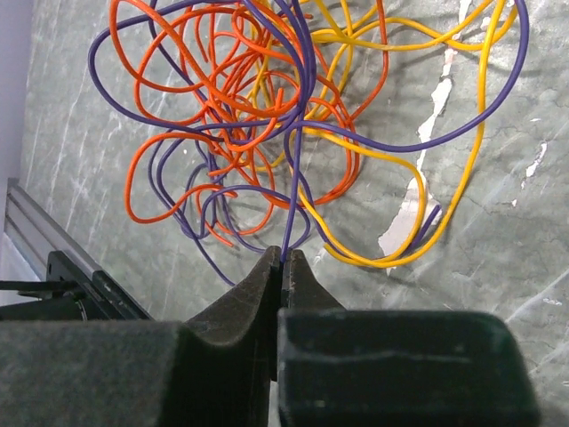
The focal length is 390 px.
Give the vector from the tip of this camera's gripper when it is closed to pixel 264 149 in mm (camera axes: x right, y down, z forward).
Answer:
(-10, -50, 41)

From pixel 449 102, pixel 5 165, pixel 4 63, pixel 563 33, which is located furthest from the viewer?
pixel 5 165

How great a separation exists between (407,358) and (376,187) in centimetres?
12.3

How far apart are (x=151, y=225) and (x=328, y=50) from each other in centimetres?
17.1

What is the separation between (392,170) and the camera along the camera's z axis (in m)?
0.145

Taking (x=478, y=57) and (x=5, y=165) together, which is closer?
(x=478, y=57)

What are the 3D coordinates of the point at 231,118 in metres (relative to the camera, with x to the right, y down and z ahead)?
(-0.023, -0.042, 0.172)

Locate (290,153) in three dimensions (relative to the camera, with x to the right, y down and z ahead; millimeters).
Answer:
(3, -28, 180)

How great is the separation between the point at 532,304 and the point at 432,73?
8.3 centimetres

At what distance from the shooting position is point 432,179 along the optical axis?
0.442 ft

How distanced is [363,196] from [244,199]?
7.2 centimetres

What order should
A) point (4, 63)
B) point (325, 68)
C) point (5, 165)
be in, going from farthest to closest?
point (5, 165) → point (4, 63) → point (325, 68)

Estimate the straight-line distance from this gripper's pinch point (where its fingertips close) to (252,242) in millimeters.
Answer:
51

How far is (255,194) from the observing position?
19.6cm

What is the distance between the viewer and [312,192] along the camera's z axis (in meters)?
0.171

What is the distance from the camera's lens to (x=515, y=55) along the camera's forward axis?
11.6 cm

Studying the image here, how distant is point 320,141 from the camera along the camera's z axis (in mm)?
168

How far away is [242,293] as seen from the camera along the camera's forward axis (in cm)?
10.1

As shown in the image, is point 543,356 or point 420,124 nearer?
point 543,356

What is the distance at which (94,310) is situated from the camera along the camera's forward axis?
0.303m

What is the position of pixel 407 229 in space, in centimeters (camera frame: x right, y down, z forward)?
(4.6, 0.6, 14.1)

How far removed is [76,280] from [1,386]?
343mm

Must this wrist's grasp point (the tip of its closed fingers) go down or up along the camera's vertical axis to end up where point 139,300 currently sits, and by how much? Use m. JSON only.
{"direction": "down", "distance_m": 0.045}

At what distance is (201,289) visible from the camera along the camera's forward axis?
0.755 ft

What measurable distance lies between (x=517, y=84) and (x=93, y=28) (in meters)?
0.342

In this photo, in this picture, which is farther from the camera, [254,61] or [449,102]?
[254,61]

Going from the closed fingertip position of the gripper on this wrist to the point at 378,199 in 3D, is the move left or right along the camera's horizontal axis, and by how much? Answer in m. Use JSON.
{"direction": "right", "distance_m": 0.036}
